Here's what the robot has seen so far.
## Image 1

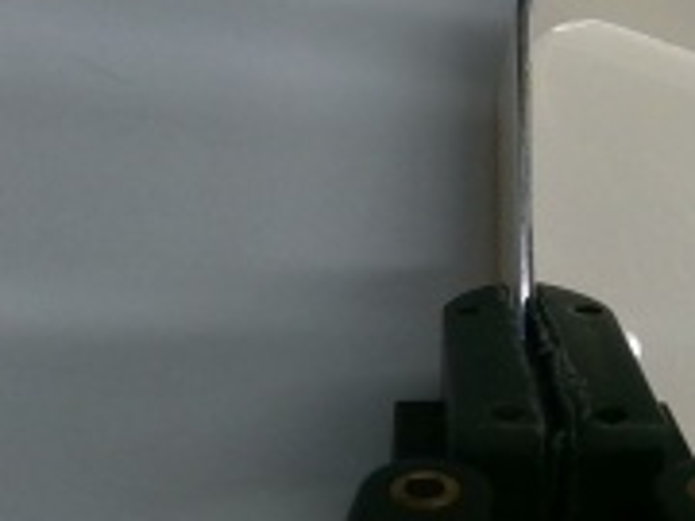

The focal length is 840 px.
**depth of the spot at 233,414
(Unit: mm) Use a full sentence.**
The distance from the camera to the spot at 233,414 is 116 mm.

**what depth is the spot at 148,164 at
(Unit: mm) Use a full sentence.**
The camera is separated from the spot at 148,164 by 126 mm.

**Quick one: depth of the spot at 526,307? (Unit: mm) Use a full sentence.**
The spot at 526,307 appears at a camera distance of 98 mm.

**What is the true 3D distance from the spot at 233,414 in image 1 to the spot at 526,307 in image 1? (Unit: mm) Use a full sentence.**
The distance of the spot at 233,414 in image 1 from the spot at 526,307 in image 1 is about 44 mm.

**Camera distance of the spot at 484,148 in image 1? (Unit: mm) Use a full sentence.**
Looking through the camera, the spot at 484,148 in image 1 is about 142 mm away.

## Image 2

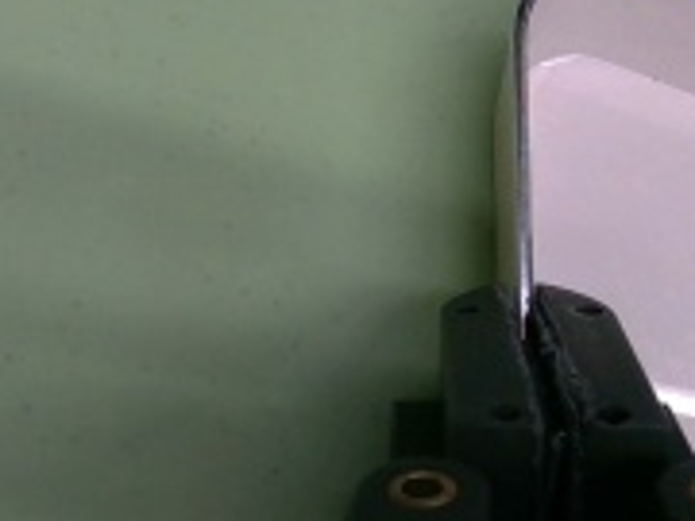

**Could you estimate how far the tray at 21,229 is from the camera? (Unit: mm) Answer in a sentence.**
The distance from the camera to the tray at 21,229 comes out to 106 mm.

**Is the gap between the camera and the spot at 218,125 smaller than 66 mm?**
No

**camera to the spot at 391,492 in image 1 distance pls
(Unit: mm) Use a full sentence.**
The range from the camera to the spot at 391,492 in image 1 is 69 mm.

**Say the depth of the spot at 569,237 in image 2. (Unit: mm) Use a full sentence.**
From the lens, the spot at 569,237 in image 2 is about 137 mm away.

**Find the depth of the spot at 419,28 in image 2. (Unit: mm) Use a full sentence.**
The spot at 419,28 in image 2 has a depth from the camera of 148 mm.

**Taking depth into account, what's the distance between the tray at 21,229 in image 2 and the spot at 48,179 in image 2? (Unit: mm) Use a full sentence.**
The straight-line distance between the tray at 21,229 in image 2 and the spot at 48,179 in image 2 is 8 mm.

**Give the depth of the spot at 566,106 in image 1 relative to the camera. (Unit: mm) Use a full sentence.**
Along the camera's viewing axis, the spot at 566,106 in image 1 is 157 mm out.

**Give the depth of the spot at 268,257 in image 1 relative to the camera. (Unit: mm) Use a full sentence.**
The range from the camera to the spot at 268,257 in image 1 is 125 mm.

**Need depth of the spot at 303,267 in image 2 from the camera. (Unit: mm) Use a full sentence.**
Judging by eye, the spot at 303,267 in image 2 is 119 mm from the camera.

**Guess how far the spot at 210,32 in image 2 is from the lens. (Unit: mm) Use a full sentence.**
Measured from the camera, the spot at 210,32 in image 2 is 130 mm away.

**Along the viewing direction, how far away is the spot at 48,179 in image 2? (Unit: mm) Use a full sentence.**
The spot at 48,179 in image 2 appears at a camera distance of 110 mm.

